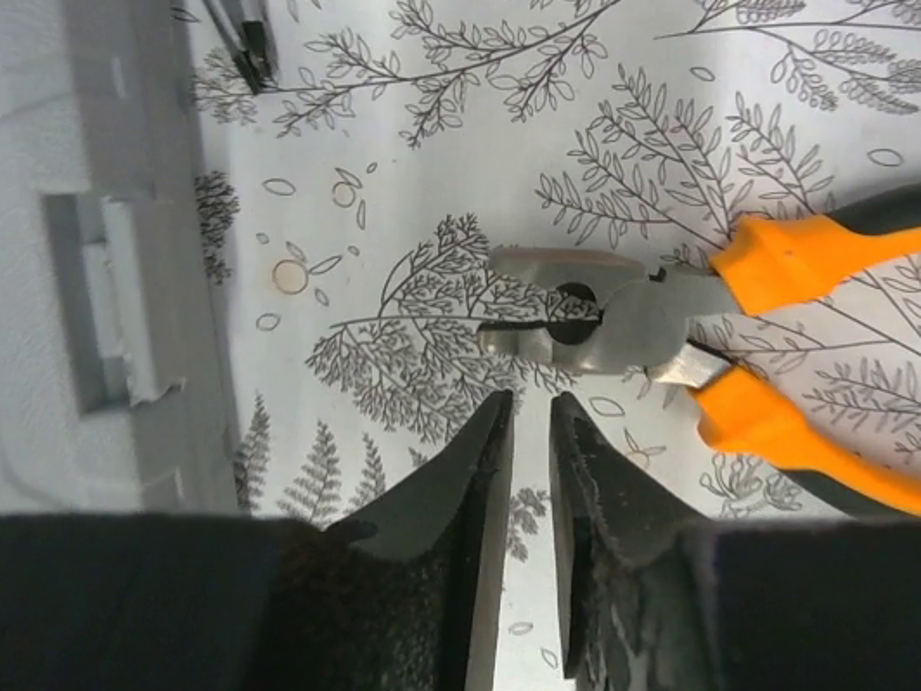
Gripper's leading side when heading for the orange-handled pliers at (779, 264), camera view: right or left?
Answer:
right
Someone directly behind the camera, looking where it looks, wants to face the orange-handled pliers at (779, 264). Should they turn right or left?
Answer:
right
